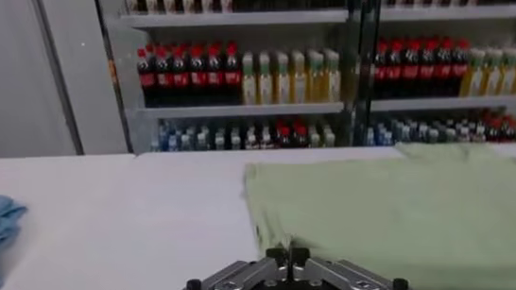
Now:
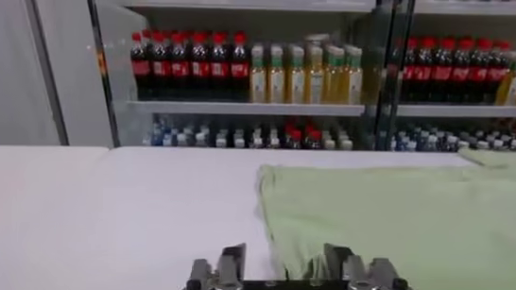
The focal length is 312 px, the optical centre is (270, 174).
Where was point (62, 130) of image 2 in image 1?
[75, 134]
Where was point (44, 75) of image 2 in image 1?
[57, 85]
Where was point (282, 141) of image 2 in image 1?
[273, 137]
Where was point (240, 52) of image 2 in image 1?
[232, 62]
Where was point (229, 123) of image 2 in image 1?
[226, 123]
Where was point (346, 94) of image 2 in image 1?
[327, 94]
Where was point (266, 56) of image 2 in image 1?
[255, 64]
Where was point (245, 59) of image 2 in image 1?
[237, 67]
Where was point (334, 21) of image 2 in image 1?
[315, 27]
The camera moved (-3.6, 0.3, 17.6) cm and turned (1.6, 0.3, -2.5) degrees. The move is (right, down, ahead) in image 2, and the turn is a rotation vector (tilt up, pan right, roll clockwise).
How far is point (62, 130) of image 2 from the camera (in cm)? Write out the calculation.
Same point in image 1: (75, 134)
Lens distortion: small
With the camera's turn undone = (75, 134) rotated by (-1.6, -0.3, 2.5) degrees = (75, 134)
Disparity in x = 75 − 62 = 13 px
Pixels from centre = 75 − 270 = -195 px
Depth = (focal length × move right − pixels from centre × move ahead) ÷ disparity = (312 × (-3.6) − (-195) × 17.6) ÷ 13 = (-1123.2 − (-3432)) ÷ 13 = 2308.8 ÷ 13 = 177.6 cm
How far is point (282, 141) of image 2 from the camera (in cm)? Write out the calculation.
Same point in image 1: (273, 137)
Lens distortion: small
With the camera's turn undone = (273, 137) rotated by (-1.6, -0.3, 2.5) degrees = (273, 146)
Disparity in x = 273 − 282 = -9 px, too small to triangulate
Estimated depth ≈ 127.9 cm
